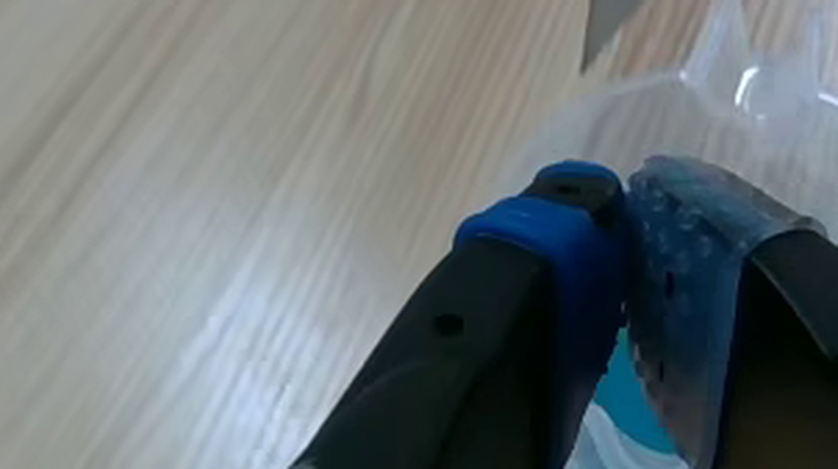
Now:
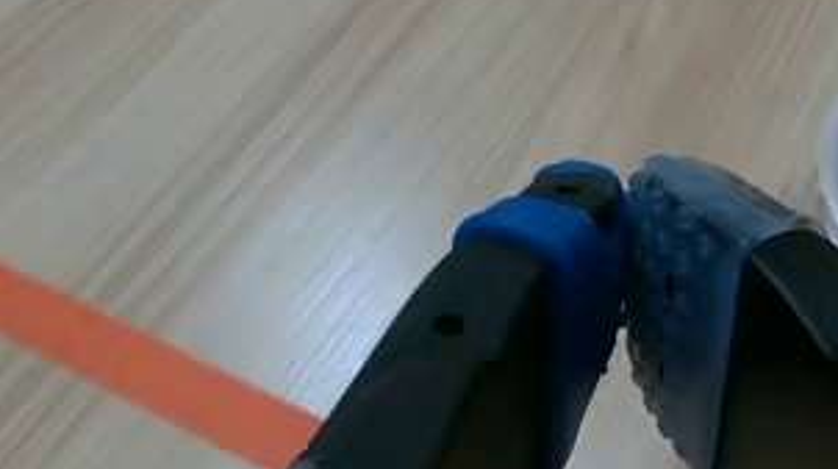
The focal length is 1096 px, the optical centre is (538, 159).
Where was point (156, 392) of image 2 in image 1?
out of view
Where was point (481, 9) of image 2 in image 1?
[200, 84]
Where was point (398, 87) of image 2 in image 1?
[111, 186]
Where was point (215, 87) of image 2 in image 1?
out of view
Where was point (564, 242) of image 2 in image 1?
on the gripper
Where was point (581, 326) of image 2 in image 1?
on the gripper
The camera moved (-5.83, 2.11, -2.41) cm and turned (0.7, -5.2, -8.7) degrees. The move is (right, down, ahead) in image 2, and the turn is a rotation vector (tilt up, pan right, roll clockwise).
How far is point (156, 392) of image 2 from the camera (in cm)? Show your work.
Match in image 1: out of view, so can't triangulate
Estimated depth ≈ 32.1 cm
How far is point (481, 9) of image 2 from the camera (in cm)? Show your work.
Match in image 1: (200, 84)
Lens distortion: small
Without the rotation = (200, 84) rotated by (-0.7, 5.2, 8.7) degrees = (320, 57)
Parallax in x = 320 − 481 = -161 px
Pixels from centre = 320 − 538 = -218 px
Depth = (focal length × move right − pixels from centre × move ahead) ÷ parallax = (1096 × (-5.83) − (-218) × (-2.41)) ÷ (-161) = (-6389.68 − 525.38) ÷ (-161) = -6915.06 ÷ (-161) = 43.0 cm
